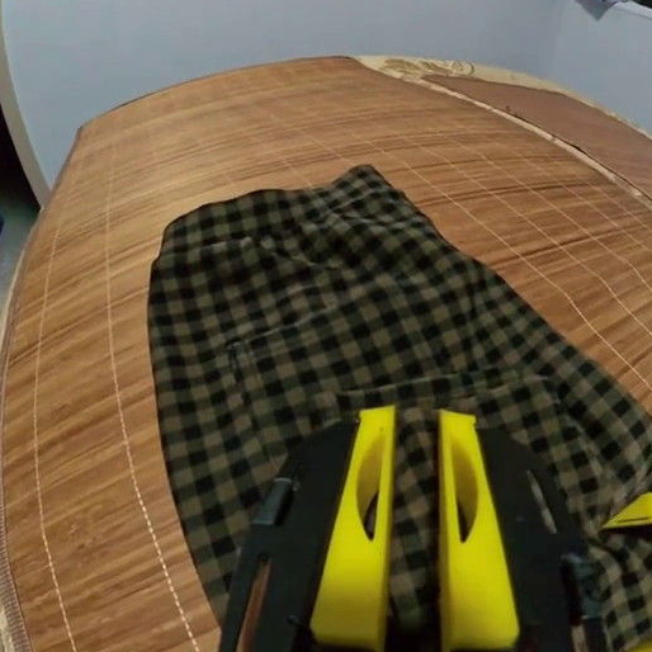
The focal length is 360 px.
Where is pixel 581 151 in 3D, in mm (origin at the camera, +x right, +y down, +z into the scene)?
(459, -377, 555)

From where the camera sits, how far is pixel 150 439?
0.667 ft

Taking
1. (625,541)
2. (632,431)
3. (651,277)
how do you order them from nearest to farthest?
(625,541)
(632,431)
(651,277)

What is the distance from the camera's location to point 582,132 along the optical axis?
0.671 metres

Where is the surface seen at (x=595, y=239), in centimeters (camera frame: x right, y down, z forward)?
(29.8, -12.1, 33.8)

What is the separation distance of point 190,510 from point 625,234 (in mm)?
531

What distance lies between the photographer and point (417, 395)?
0.605 feet

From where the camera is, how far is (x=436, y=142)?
0.506 m

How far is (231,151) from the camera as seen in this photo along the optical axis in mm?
508

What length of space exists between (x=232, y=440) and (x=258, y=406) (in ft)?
0.075

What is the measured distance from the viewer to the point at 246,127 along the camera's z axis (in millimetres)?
593

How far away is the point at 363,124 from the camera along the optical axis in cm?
56.5

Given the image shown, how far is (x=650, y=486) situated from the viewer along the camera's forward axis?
0.437ft

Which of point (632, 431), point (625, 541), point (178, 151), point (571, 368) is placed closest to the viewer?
point (625, 541)

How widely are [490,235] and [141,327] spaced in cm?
32.0

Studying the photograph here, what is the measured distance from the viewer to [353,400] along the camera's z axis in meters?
0.183

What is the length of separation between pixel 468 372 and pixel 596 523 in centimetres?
11.3

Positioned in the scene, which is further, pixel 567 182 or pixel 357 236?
pixel 567 182

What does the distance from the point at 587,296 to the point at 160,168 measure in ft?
1.873

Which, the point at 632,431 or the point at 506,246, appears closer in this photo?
the point at 632,431

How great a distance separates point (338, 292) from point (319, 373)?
6.6 centimetres

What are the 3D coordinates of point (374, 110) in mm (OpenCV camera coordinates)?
(70, -410, 631)

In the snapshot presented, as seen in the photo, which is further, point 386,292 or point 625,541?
point 386,292
